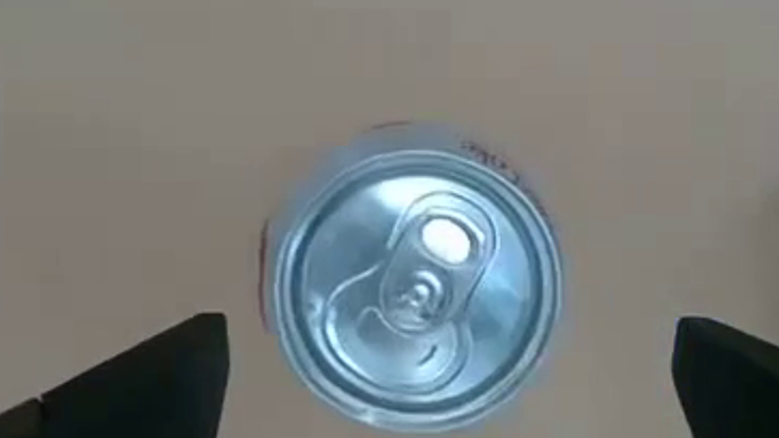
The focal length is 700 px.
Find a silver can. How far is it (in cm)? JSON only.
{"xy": [413, 265], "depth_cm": 13.0}
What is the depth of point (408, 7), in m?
0.248
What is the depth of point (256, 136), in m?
0.249
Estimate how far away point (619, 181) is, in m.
0.257
